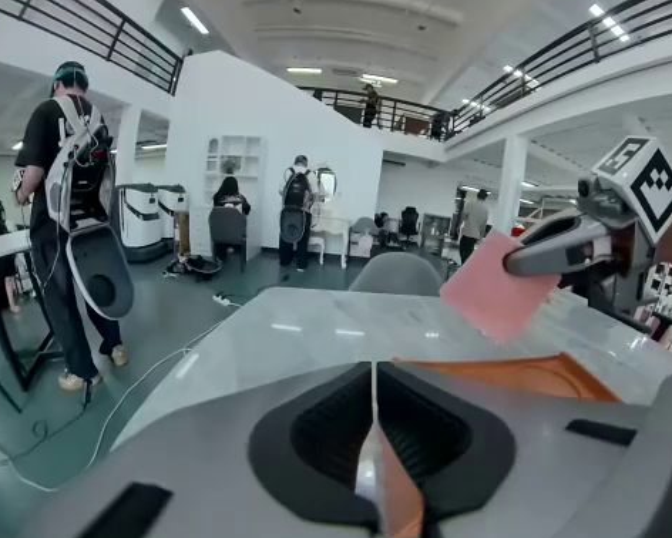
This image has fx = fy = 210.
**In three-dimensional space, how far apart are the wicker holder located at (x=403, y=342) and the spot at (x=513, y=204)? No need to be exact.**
not in frame

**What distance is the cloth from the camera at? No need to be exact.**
0.2 metres

